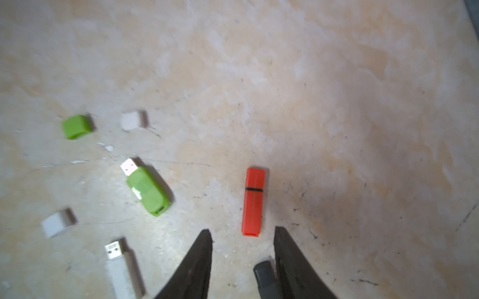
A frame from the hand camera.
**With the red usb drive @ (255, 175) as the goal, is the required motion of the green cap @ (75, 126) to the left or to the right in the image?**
Right

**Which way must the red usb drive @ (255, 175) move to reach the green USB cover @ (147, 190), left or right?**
Left

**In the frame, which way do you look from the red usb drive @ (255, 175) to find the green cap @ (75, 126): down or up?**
Up

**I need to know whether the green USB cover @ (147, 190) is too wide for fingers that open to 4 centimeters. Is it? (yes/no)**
No

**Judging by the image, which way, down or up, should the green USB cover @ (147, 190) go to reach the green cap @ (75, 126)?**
Up

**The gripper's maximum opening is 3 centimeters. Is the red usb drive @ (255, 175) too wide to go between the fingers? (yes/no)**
No

